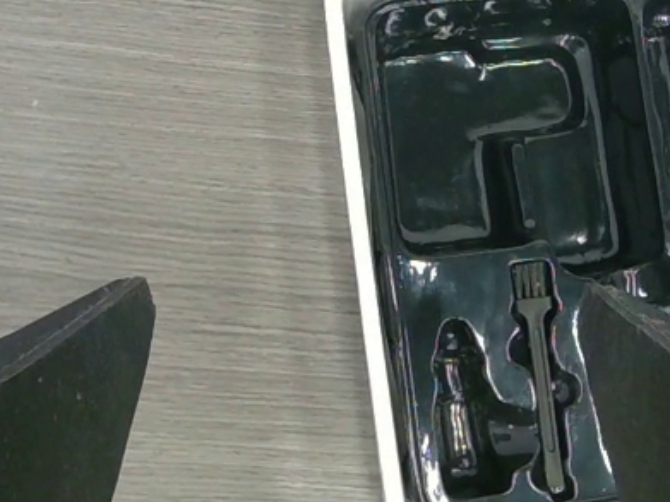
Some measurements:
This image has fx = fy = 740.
**How far does point (314, 14) sit from the brush near (544, 386) (meters)? Roughly is fine.**
0.18 m

**Guess how far point (239, 74) is from the lens. (Unit: meters) Roughly is fine.**
0.32 m

**The brush near (544, 386) is how far from the camera (meters)? Roughly is fine.**
0.26 m

